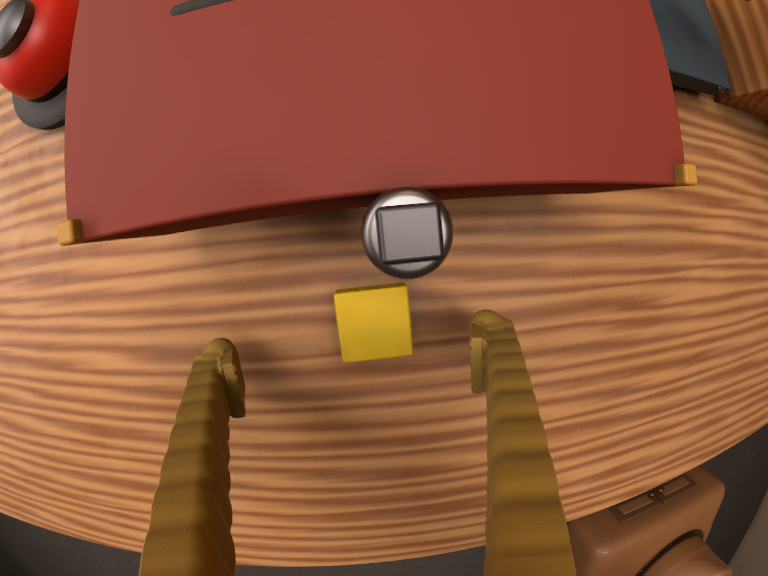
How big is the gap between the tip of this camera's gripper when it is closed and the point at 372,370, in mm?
55

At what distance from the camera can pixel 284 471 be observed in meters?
0.291

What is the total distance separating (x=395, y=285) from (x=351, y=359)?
0.060 m

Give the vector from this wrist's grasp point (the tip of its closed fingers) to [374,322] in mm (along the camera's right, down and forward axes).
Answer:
(12, -18, 26)

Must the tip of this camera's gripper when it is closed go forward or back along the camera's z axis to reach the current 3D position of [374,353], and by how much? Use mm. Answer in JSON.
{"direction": "forward", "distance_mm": 30}

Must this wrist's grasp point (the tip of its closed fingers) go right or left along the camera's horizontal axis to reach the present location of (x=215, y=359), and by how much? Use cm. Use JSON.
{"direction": "left", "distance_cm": 7.7}

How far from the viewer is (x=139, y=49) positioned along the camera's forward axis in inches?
4.31

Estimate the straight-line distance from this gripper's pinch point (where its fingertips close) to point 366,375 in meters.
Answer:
0.057

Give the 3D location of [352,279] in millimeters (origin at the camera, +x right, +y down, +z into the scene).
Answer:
(-22, -6, 267)

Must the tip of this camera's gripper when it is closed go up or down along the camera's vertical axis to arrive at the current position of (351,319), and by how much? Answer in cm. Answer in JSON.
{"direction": "up", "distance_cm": 2.1}

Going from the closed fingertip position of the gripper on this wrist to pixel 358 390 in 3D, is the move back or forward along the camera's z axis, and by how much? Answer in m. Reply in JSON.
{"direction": "forward", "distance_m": 0.053}

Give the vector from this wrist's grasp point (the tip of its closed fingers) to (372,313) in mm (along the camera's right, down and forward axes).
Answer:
(10, -25, 25)

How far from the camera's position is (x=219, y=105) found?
11.7 cm

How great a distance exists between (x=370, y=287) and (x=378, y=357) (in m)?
0.049

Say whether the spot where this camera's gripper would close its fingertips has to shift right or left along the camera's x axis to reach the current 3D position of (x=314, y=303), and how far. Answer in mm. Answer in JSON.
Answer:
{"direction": "left", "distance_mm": 32}

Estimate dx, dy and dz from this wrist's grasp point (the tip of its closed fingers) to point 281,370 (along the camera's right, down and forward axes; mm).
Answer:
(-59, 21, 46)

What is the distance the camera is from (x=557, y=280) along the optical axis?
27.9 centimetres

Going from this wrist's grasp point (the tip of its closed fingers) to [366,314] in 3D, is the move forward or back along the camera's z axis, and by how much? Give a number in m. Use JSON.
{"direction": "forward", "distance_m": 0.025}

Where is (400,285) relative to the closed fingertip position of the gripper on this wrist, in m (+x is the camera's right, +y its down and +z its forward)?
(0.029, -0.043, 0.027)

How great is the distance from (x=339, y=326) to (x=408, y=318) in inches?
1.85
